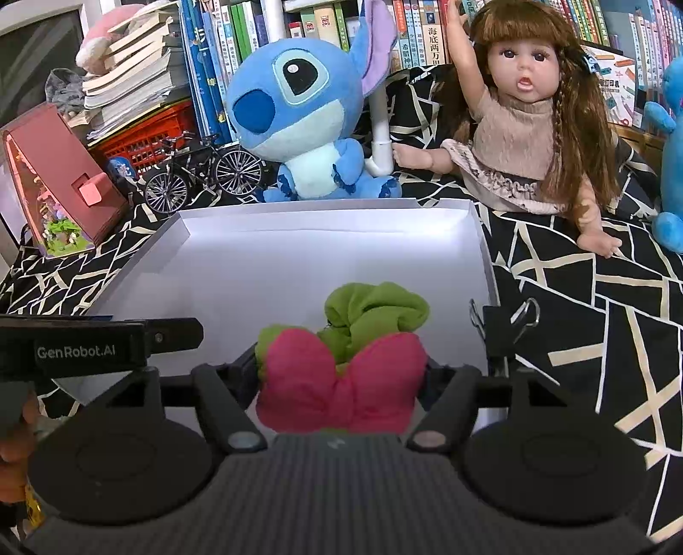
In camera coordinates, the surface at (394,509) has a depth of 4.2 cm.
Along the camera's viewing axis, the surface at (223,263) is 28.0 cm out.
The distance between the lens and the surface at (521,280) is 21.4 cm.
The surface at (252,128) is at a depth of 26.3 cm.
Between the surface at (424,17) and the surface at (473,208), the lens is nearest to the surface at (473,208).
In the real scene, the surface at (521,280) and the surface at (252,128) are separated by 26.3 cm, point to point.
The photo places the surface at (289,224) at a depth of 29.6 cm.
